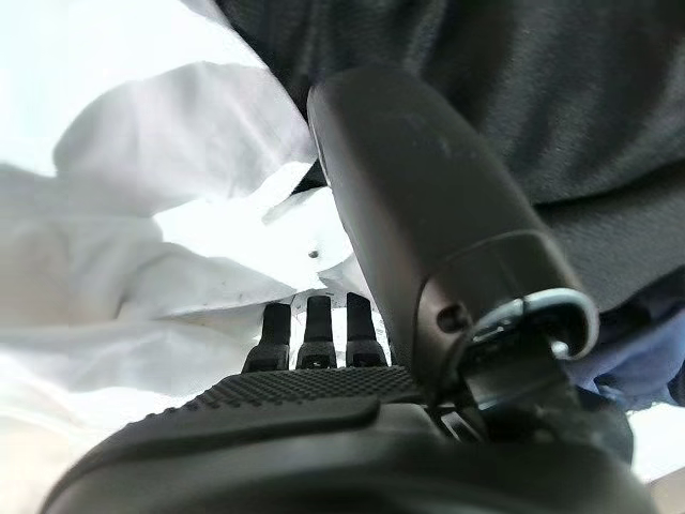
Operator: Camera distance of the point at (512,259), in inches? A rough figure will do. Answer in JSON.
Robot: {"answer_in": 2}
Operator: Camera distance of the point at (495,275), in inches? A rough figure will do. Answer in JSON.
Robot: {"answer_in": 2}
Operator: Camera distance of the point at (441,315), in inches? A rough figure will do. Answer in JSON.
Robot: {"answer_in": 2}
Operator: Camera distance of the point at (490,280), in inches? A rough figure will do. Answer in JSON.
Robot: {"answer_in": 2}
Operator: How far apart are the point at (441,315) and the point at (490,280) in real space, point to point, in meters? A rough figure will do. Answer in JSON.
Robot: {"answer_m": 0.01}
